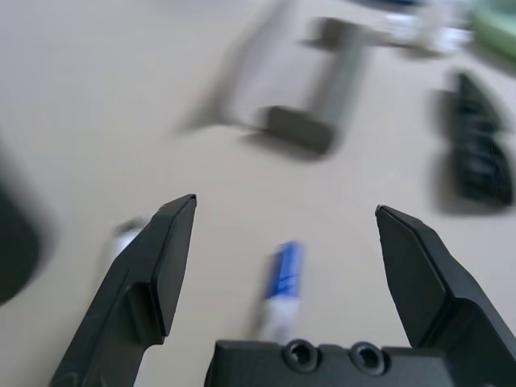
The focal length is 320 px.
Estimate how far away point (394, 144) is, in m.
0.26
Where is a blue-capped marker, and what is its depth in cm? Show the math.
Position in the image: (282, 298)
Opposite edges: (268, 289), (298, 294)
Apparent size = sqrt((298 - 268)^2 + (294 - 289)^2) = 30 px
True size ≈ 1.8 cm
Distance from the camera = focal length * true size / apparent size = 320 * 1.8 / 30 = 19.2 cm
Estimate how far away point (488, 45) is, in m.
0.36
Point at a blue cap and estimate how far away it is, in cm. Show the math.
Position in the image: (289, 260)
Opposite edges: (282, 295), (288, 243)
Apparent size = sqrt((288 - 282)^2 + (295 - 243)^2) = 52 px
True size ≈ 3.3 cm
Distance from the camera = focal length * true size / apparent size = 320 * 3.3 / 52 = 20.3 cm
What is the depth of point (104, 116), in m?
0.26
